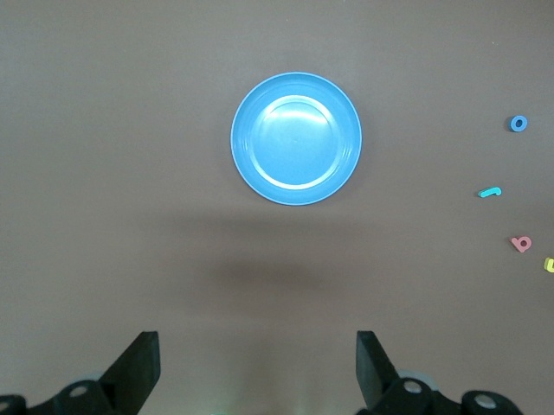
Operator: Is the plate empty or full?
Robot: Empty
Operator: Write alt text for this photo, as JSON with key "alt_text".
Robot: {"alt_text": "A round blue dish and a few small colourful pieces on a plain grey-brown surface, with two black gripper fingers at the bottom edge."}
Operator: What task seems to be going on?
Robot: Possibly putting small pieces on a plate
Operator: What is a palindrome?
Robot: A palindrome is a word or phrase that reads the same backwards as forwards.
Operator: Which is further off, the surface at (x=157, y=347) or the surface at (x=200, y=73)?
Robot: The surface at (x=200, y=73).
